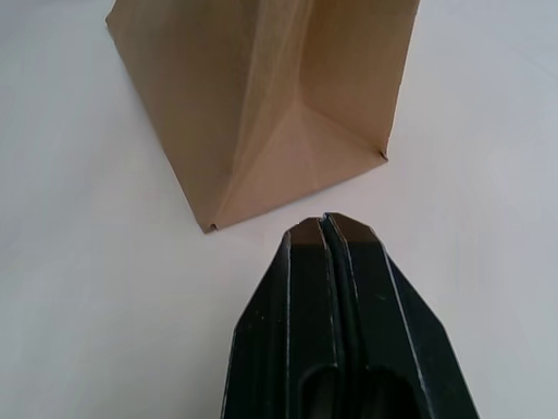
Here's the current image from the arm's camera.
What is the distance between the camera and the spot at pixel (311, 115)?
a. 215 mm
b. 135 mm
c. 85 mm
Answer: a
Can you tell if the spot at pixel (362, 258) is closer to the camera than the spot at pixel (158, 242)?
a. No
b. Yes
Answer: b
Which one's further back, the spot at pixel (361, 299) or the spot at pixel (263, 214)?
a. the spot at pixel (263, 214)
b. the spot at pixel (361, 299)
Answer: a
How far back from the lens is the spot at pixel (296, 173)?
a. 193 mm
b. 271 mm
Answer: a
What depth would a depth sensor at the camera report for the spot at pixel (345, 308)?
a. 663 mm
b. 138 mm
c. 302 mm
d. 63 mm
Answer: d
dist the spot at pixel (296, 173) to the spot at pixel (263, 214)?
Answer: 27 mm
